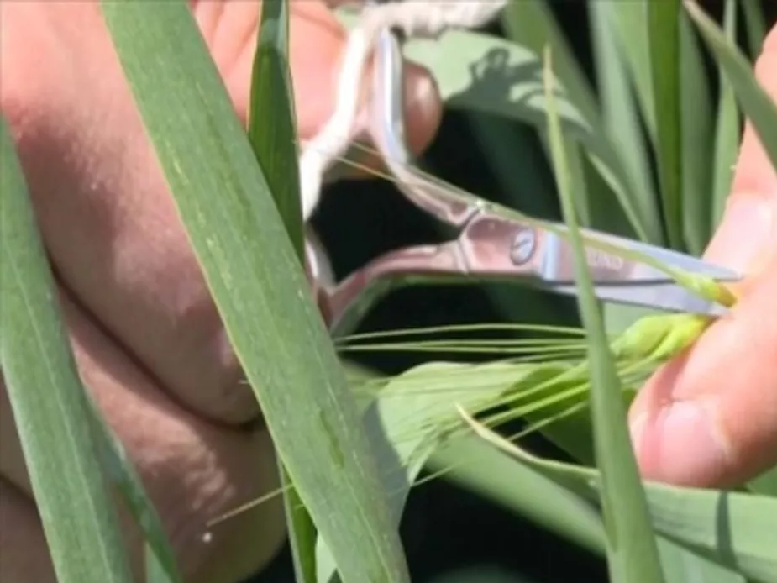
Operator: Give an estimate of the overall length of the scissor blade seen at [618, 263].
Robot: 29 mm
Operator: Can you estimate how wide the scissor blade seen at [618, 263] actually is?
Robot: 7 mm
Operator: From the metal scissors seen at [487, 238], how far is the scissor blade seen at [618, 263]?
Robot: 25 mm
